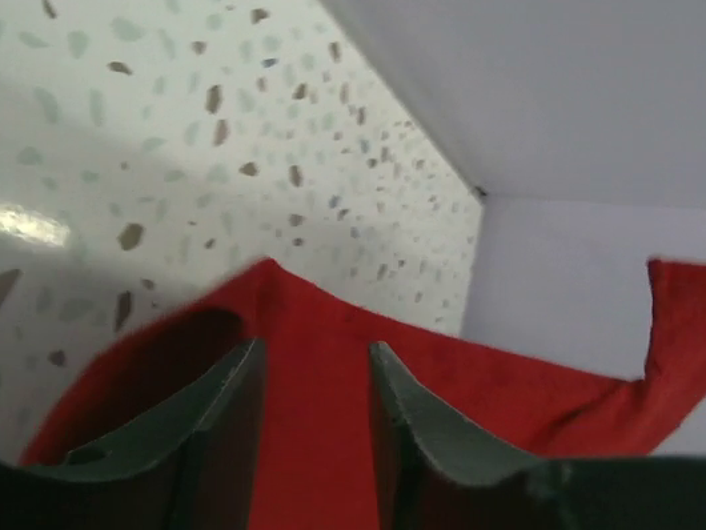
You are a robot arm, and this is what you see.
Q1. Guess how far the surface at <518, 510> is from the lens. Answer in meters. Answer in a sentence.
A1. The camera is separated from the surface at <518, 510> by 0.039 meters.

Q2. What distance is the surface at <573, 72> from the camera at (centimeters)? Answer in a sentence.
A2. The surface at <573, 72> has a depth from the camera of 54.0 centimeters.

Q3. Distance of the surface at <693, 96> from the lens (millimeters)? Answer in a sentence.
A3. The surface at <693, 96> appears at a camera distance of 547 millimeters.

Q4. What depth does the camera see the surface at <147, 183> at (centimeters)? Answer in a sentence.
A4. Looking through the camera, the surface at <147, 183> is about 31.4 centimeters away.

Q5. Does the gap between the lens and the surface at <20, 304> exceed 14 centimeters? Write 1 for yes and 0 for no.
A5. 1

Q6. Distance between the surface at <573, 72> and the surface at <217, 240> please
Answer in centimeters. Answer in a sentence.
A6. Taking depth into account, the surface at <573, 72> and the surface at <217, 240> are 41.0 centimeters apart.

